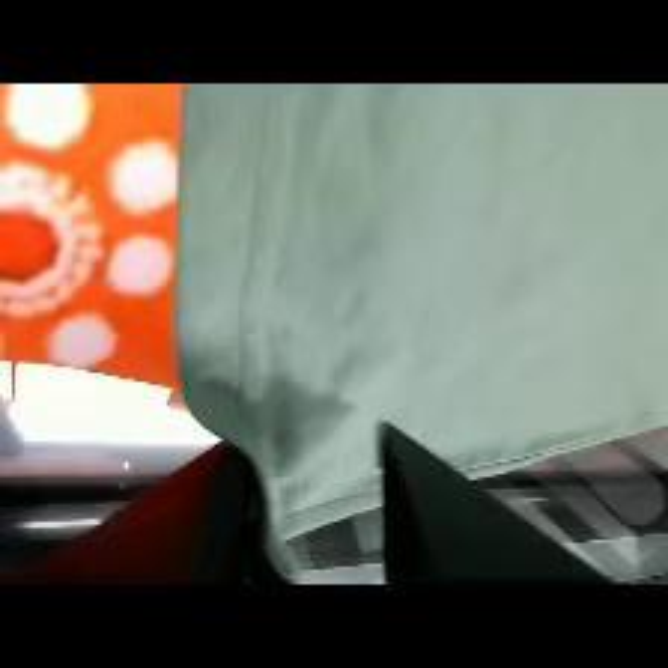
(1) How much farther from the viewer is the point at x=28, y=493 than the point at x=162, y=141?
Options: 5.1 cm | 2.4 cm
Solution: 5.1 cm
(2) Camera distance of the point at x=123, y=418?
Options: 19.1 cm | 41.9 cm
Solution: 19.1 cm
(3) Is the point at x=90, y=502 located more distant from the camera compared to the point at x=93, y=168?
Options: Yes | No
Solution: Yes
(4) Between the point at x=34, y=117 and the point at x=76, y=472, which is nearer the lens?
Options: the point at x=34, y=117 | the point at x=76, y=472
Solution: the point at x=34, y=117
